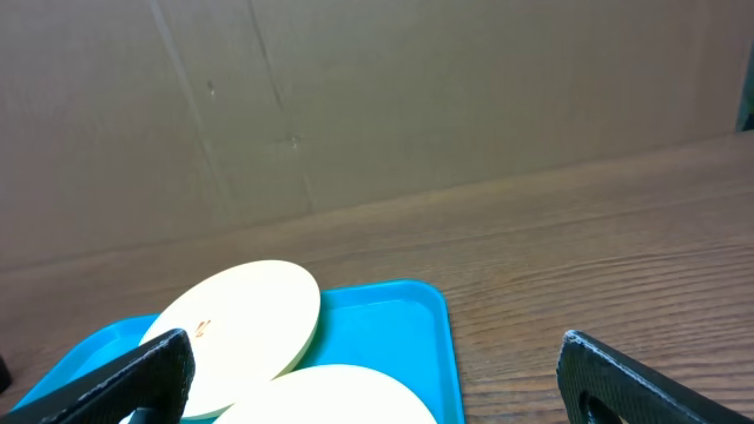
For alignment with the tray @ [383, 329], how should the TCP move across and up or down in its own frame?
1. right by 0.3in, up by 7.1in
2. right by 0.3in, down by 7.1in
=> 2.
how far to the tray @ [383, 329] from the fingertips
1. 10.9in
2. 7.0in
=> 1.
